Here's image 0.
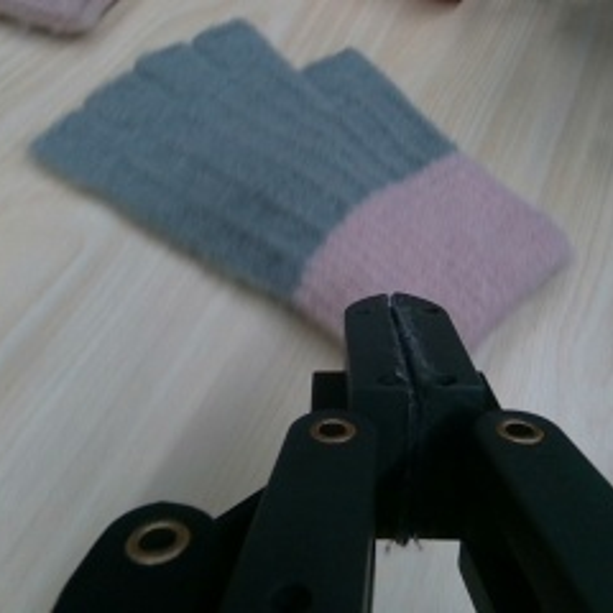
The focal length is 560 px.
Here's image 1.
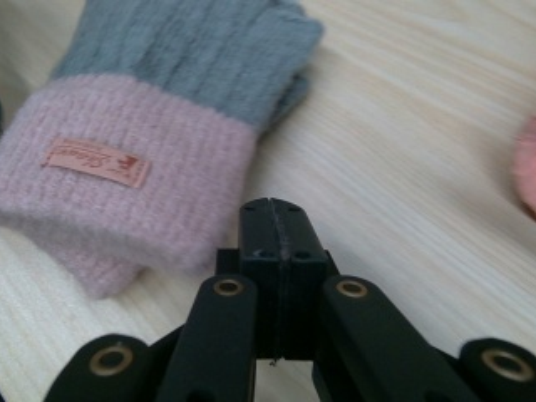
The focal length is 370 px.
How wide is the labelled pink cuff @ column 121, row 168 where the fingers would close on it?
0.081 m.
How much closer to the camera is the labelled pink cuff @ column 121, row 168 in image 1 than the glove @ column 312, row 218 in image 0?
0.066 m.
